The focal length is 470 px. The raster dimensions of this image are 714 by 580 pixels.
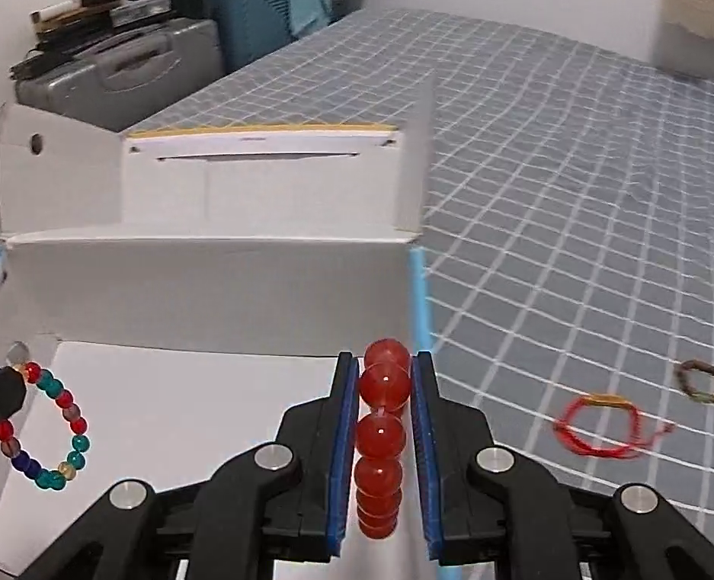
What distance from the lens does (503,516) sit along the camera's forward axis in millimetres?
67

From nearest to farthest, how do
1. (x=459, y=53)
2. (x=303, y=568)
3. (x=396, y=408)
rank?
(x=396, y=408)
(x=303, y=568)
(x=459, y=53)

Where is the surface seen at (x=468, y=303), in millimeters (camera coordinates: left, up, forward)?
(-102, -13, 424)

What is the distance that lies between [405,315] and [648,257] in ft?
1.112

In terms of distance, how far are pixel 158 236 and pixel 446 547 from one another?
292mm

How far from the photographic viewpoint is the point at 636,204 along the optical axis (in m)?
0.557

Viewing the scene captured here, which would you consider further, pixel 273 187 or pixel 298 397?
pixel 273 187

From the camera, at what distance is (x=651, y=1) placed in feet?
2.567

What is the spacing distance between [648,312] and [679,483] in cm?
19.6

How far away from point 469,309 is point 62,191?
41.0 cm

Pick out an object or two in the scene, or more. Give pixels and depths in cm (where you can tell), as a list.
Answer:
- box (209,273): 31.9 cm
- grey checked bedspread (643,228): 51.8 cm
- dark bead bracelet (709,383)
- red cord bracelet (600,427)
- red bead bracelet (382,434)

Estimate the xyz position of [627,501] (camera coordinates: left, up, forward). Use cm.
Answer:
(-4.2, -3.5, 6.1)

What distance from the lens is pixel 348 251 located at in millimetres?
301

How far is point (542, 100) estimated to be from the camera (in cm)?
80.1

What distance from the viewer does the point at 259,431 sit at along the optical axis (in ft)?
1.087

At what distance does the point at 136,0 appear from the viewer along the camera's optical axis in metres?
0.818

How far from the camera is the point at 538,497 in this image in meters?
0.066

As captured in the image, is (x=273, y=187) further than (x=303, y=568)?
Yes
